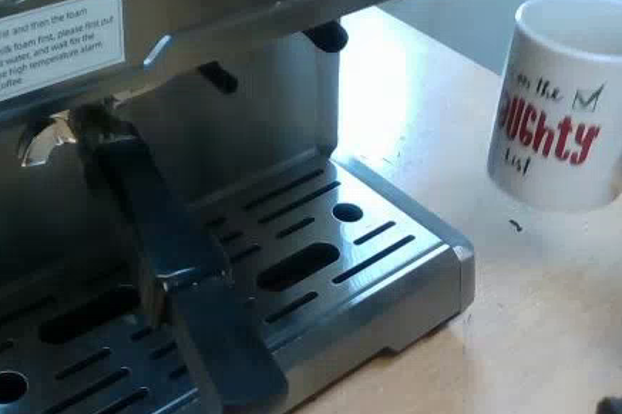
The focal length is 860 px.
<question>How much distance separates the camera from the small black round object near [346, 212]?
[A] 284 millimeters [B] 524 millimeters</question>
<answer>[B] 524 millimeters</answer>
